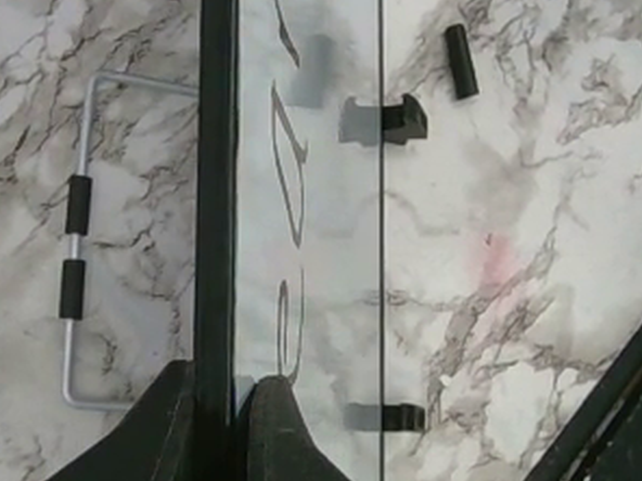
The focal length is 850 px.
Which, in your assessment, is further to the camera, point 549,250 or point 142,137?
point 549,250

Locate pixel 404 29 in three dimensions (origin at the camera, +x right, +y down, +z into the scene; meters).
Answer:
(0.045, -0.115, 0.475)

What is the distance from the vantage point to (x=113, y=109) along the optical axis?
394mm

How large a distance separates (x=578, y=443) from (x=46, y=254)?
0.310 metres

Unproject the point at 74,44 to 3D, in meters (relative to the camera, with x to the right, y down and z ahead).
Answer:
(-0.114, -0.091, 0.390)

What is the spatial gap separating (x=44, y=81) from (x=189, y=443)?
0.304 m

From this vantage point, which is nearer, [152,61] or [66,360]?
[66,360]

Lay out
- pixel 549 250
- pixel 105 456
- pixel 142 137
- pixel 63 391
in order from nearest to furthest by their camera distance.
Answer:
pixel 105 456
pixel 63 391
pixel 142 137
pixel 549 250

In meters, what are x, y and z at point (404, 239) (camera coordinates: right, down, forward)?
(0.043, 0.000, 0.453)

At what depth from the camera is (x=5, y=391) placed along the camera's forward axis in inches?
13.79

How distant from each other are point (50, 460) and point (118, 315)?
0.070 meters

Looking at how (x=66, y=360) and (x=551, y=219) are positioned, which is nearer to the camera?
(x=66, y=360)

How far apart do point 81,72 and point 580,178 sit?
29.3 cm

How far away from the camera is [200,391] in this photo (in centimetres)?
11.8

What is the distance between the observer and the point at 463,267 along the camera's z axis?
1.529ft

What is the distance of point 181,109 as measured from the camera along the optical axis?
40.8 centimetres

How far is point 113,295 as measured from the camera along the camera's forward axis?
37.8 cm

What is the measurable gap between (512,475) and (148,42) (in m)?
0.293

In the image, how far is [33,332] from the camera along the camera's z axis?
360 mm

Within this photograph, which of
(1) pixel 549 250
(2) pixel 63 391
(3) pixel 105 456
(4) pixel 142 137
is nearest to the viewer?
(3) pixel 105 456

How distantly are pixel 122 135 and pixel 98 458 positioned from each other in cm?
31.0

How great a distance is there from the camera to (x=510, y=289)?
478 mm

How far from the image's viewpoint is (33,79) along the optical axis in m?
0.379
